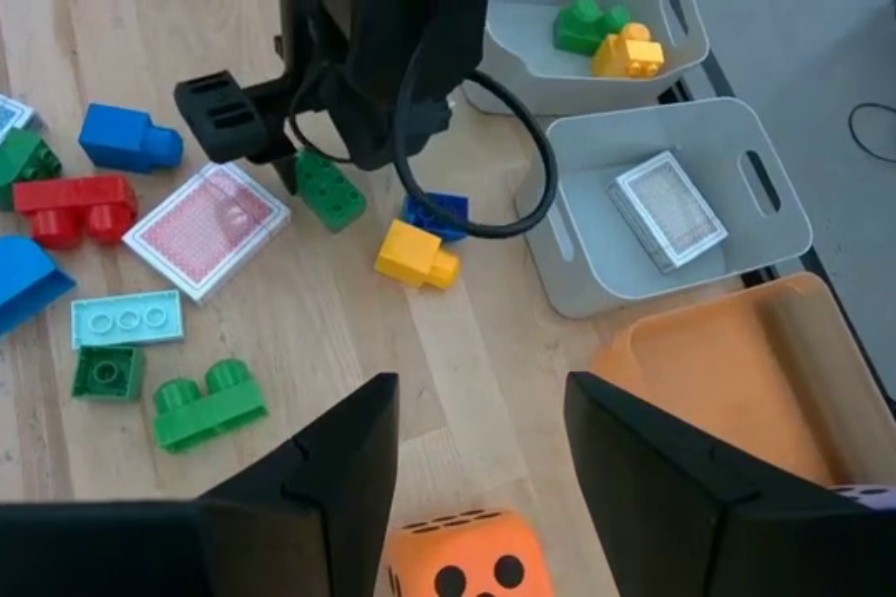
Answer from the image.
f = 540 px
Operator: Would the test x < width / 2 evaluate to true for the blue block at pixel (0, 281)?
Robot: Yes
Operator: Suppose someone rolled the orange die at pixel (468, 554) directly at the blue block at pixel (0, 281). Would it head toward the right or left of the photo?
Robot: Left
Operator: If the camera were rotated 180 degrees about its viewing axis, would the red block at pixel (67, 204) appear to the right of the gripper?
Robot: Yes
Operator: Sweeping a ruler's edge top-to-bottom across the picture, which object does it meet first, the orange die at pixel (468, 554) or the red block at pixel (67, 204)?
Robot: The red block
Operator: From the camera's view, which way should the red block at pixel (67, 204) be slid if it is meant to get closer to the orange die at pixel (468, 554) sideways: right or left?
Robot: Right
Operator: If a horizontal line sweeps up the photo from its bottom edge, which would it touch first, the orange die at pixel (468, 554) or the red block at pixel (67, 204)?
Robot: The orange die
